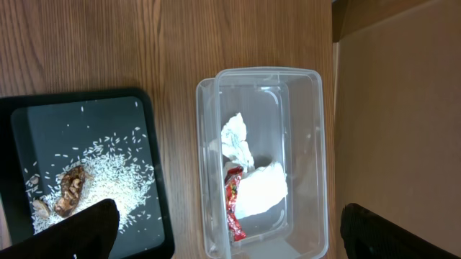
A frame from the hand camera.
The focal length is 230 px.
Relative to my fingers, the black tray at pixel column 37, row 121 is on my left.
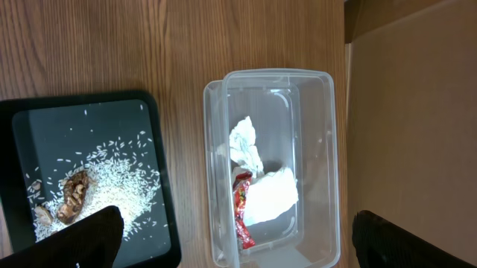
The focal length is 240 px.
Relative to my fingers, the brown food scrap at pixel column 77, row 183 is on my left.
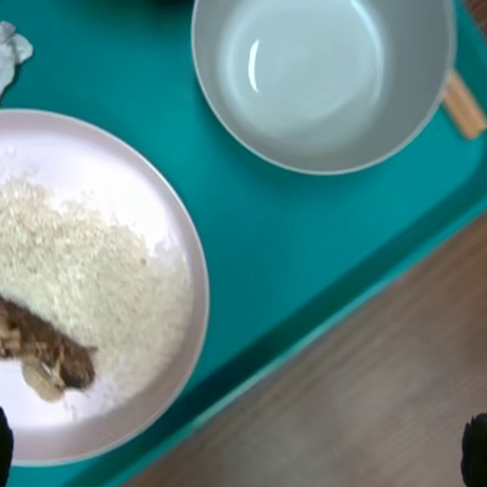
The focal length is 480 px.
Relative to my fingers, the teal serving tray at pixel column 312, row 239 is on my right.
